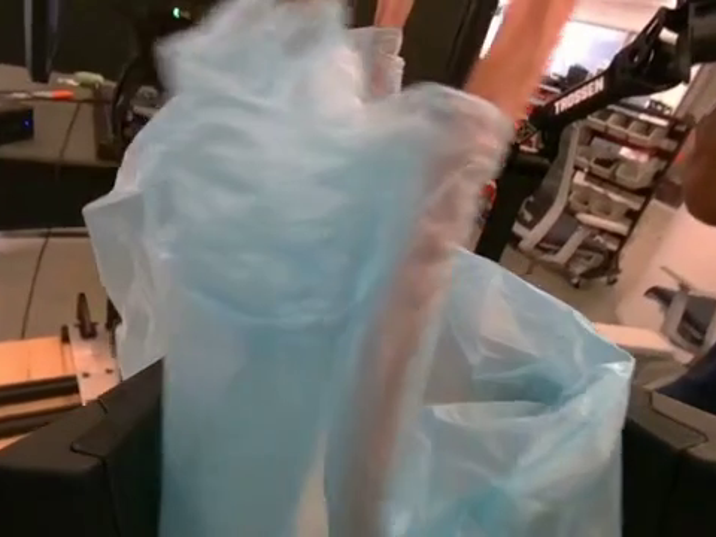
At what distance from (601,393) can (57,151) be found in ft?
3.044

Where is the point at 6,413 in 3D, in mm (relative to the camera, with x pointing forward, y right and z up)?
(576, -444, -184)

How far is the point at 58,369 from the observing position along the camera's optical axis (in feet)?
2.212

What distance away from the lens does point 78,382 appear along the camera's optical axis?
0.656m

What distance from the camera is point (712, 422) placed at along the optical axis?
7.0cm

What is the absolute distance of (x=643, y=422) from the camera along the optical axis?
0.070 metres

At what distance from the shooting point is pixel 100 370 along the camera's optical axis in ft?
2.279

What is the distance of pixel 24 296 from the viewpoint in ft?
6.289

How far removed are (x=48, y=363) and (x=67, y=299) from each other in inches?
59.90

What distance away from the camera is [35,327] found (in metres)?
1.778

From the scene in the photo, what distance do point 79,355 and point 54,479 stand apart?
78.2 cm

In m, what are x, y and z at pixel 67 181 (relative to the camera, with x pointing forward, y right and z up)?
(0.822, -0.514, 0.155)

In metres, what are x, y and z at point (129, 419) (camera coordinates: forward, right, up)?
(0.063, -0.031, -0.021)

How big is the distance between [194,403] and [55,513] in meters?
0.028

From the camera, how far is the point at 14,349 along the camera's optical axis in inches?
26.77

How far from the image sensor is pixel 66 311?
191.5 centimetres
